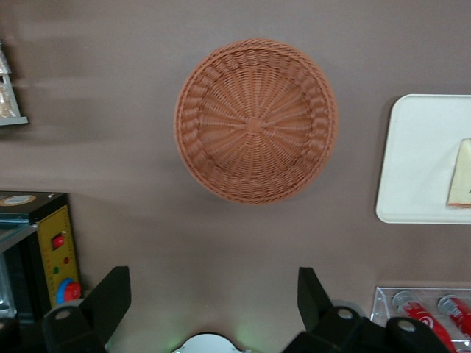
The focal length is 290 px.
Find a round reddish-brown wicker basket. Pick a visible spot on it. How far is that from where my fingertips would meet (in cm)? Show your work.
Where the fingertips would meet: pixel (216, 271), depth: about 16.3 cm
Round reddish-brown wicker basket: pixel (255, 110), depth: about 54.7 cm
Forward = object depth - fingertip depth = 54.7 - 16.3 = 38.4 cm
Right of the fingertips: about 4.7 cm
Down from the fingertips: about -18.6 cm
Straight-line distance = sqrt(forward^2 + right^2 + down^2) = sqrt(38.4^2 + 4.7^2 + (-18.6)^2) = 42.9 cm
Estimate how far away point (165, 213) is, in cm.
62.5
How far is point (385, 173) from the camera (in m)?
0.588
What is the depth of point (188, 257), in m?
0.655
